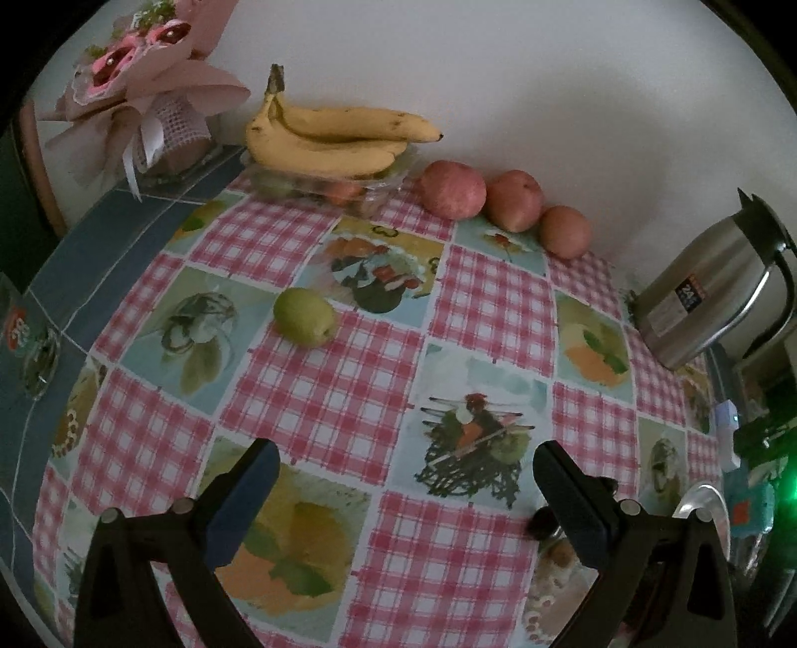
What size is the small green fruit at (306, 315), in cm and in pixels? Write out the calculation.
Real size ≈ 3.9 cm
Edges: (290, 342), (319, 294)
Apparent size = √((319 - 290)² + (342 - 294)²) = 56 px
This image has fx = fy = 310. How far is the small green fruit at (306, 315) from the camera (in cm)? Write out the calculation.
Depth = focal length × real size / apparent size = 310 × 3.9 / 56 = 21.6 cm
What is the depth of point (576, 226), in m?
0.309
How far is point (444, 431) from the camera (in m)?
0.213
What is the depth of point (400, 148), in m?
0.293
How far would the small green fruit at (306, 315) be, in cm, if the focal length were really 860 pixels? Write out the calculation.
Depth = focal length × real size / apparent size = 860 × 3.9 / 56 = 59.9 cm
